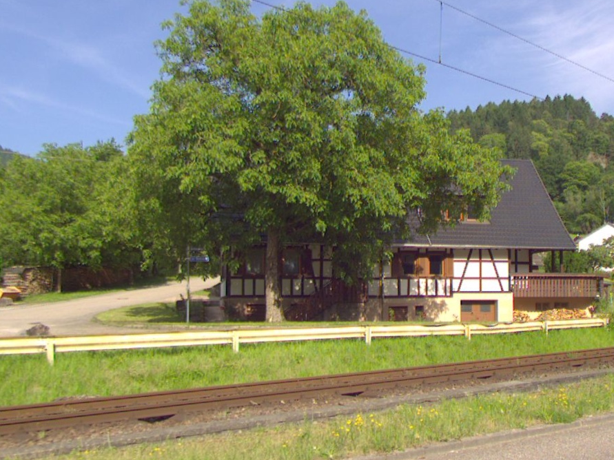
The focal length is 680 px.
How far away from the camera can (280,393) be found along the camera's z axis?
9.59 meters

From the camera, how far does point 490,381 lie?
36.7 feet

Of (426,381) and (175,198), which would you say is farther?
(175,198)

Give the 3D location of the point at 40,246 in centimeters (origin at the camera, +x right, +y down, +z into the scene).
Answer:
(-1784, 115, 4725)

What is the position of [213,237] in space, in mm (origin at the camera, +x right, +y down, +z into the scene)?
(-3998, 364, 29801)

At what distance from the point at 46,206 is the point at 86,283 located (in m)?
11.0

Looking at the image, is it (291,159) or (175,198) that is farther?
(175,198)

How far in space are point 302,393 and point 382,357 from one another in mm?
7370

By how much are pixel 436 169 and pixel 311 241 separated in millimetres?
9212

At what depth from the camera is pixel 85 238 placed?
47.8 meters

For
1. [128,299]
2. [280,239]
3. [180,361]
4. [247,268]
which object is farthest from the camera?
[128,299]

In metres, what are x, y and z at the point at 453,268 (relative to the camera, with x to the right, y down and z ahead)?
(7.65, 1.94, 35.03)

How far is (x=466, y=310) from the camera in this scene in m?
35.4

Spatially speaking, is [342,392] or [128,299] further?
[128,299]

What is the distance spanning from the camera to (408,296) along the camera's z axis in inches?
1362

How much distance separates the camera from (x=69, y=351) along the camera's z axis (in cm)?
1423

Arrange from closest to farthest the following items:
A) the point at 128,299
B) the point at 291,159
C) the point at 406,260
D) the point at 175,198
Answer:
the point at 291,159 → the point at 175,198 → the point at 406,260 → the point at 128,299

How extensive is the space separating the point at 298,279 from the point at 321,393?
2399 cm

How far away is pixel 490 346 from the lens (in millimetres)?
19554

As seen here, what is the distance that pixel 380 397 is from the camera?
9820 millimetres

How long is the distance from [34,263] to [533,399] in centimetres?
4719

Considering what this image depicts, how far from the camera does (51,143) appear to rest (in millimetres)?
50364

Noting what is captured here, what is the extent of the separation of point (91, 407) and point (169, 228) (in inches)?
811
